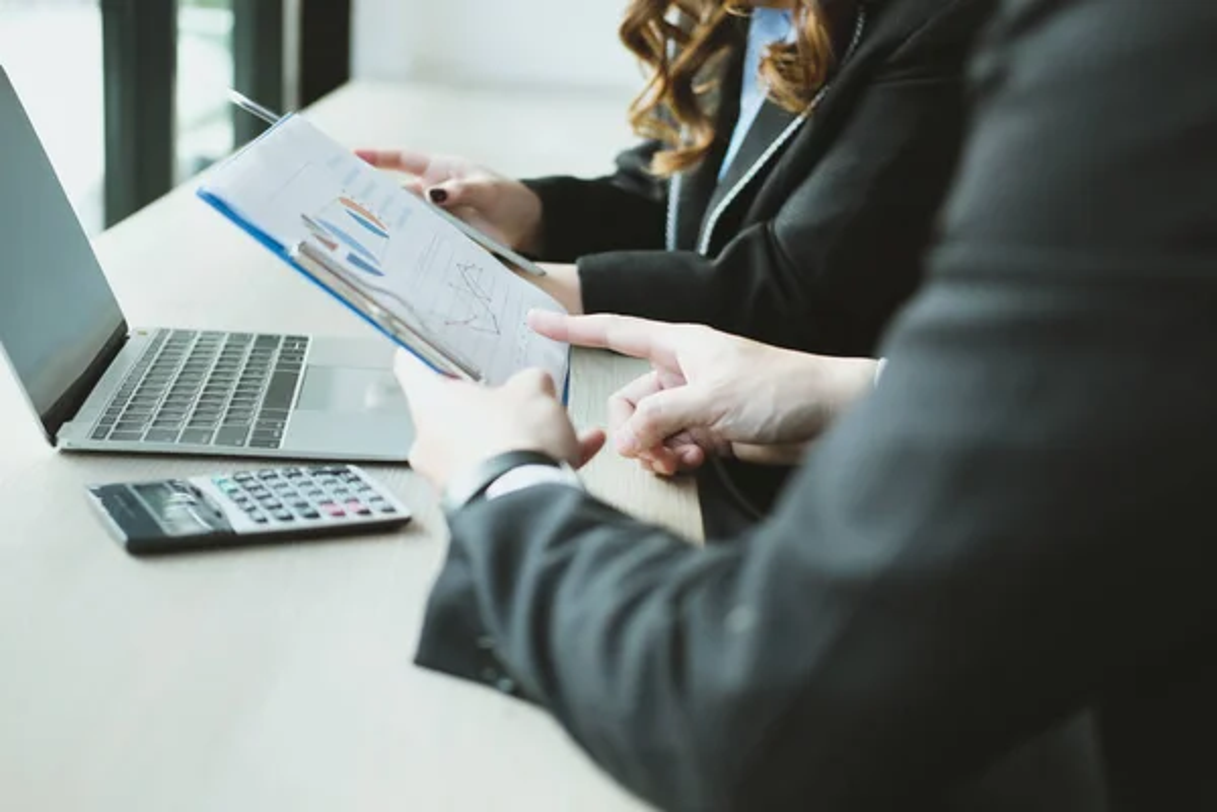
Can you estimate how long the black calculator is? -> 0.18 metres.
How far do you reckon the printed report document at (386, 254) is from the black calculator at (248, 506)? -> 0.18 metres.
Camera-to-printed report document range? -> 1.39 metres.
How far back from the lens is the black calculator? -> 1.37 metres.
